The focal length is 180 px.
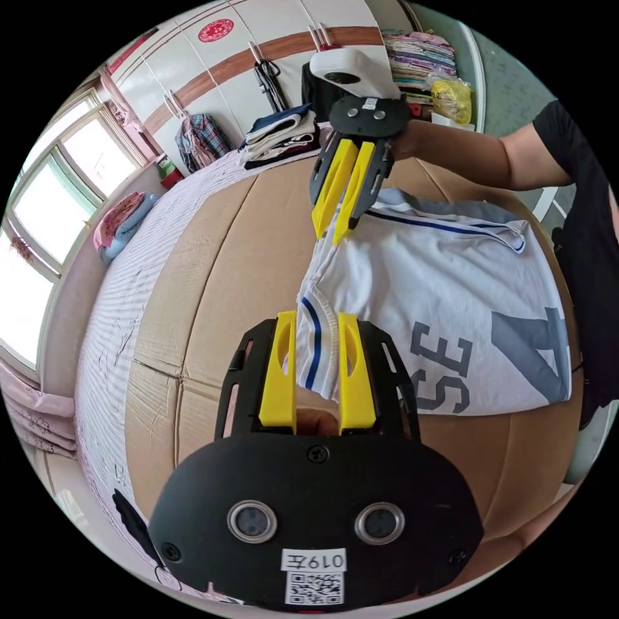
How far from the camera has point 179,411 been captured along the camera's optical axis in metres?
0.286

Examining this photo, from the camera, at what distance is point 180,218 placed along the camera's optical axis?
0.755 metres

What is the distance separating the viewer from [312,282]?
26.4cm

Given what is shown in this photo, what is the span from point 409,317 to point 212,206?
2.645 feet

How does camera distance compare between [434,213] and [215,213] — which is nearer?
[434,213]

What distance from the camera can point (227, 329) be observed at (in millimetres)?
328

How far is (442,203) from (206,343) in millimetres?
584

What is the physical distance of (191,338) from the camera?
1.144ft

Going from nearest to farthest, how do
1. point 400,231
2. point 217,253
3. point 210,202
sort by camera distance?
point 400,231 → point 217,253 → point 210,202

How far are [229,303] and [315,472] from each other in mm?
363

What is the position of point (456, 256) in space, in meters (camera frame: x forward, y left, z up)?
(0.231, -0.236, 0.094)

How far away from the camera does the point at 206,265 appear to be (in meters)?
0.438

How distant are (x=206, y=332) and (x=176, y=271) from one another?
31.1 centimetres

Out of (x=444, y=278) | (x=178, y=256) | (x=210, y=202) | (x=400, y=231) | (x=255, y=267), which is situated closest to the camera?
(x=444, y=278)

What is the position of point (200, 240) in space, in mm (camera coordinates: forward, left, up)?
(510, 369, 243)

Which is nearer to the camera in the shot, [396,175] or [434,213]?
[434,213]

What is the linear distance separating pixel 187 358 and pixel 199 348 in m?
0.041

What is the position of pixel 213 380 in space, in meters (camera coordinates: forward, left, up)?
(0.294, 0.183, -0.124)

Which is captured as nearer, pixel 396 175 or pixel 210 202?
pixel 396 175

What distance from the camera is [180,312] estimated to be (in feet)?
1.300

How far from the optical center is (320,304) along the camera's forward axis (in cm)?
24.5

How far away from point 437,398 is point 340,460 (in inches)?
7.70

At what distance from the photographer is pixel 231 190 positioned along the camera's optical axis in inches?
24.77
